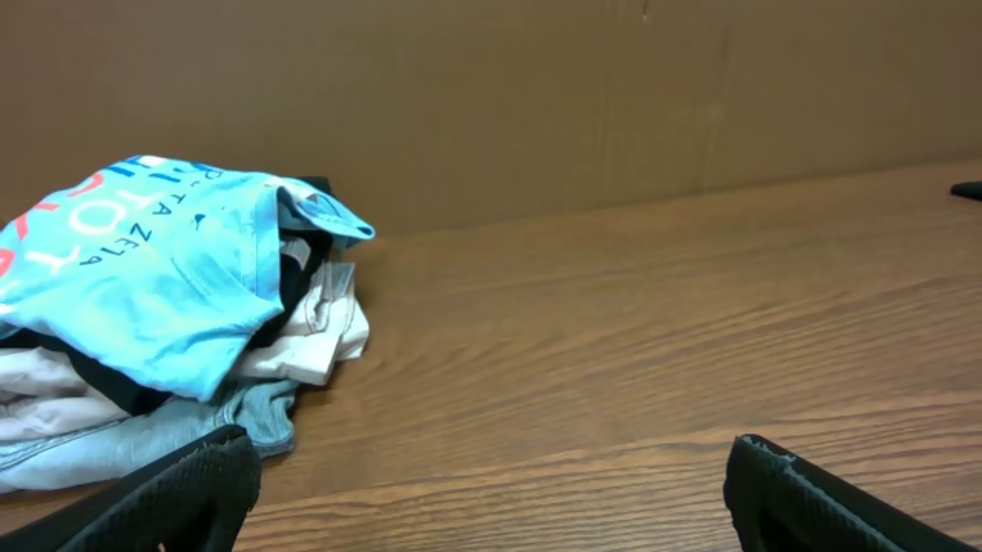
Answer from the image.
To center on the blue T-shirt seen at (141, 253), the arm must translate left.
Looking down the gripper's axis, the fingertips are behind the blue T-shirt by 0.248 m.
